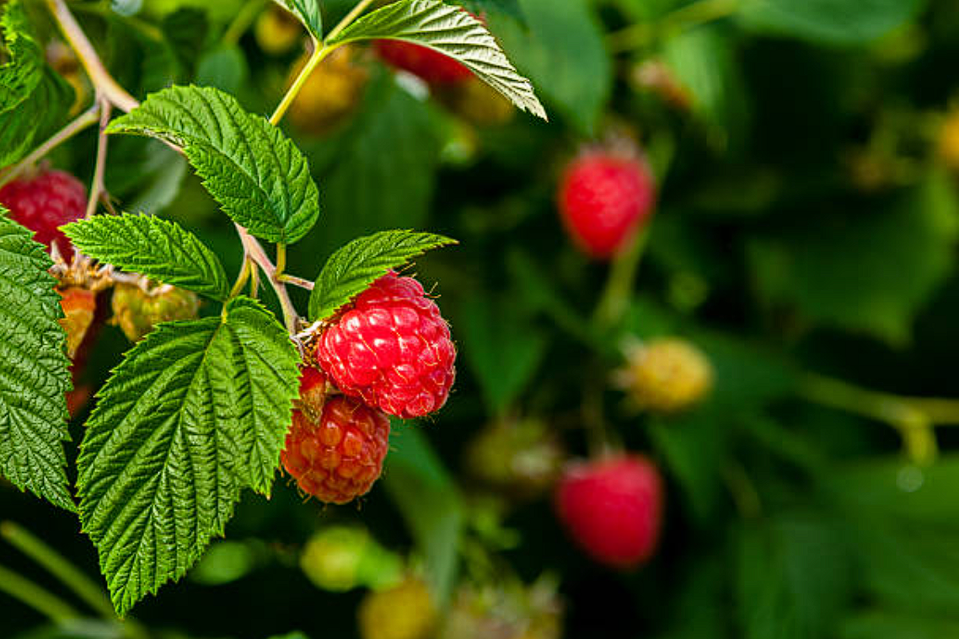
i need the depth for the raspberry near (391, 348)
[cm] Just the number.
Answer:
21.8
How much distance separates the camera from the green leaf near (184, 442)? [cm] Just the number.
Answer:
21.3
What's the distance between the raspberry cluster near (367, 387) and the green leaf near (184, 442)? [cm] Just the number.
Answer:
2.8
